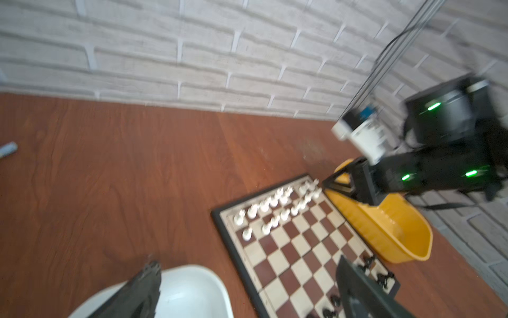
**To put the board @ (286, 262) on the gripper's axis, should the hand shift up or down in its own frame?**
It's down in the gripper's frame.

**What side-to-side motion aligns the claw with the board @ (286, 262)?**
My estimate is 6.9 centimetres right.

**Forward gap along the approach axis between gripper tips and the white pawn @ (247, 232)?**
Something like 17.8 centimetres.

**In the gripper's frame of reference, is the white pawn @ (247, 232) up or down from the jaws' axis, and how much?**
The gripper should go 15.9 centimetres down.

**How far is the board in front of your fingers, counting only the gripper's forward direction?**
The board is 15.0 centimetres ahead.

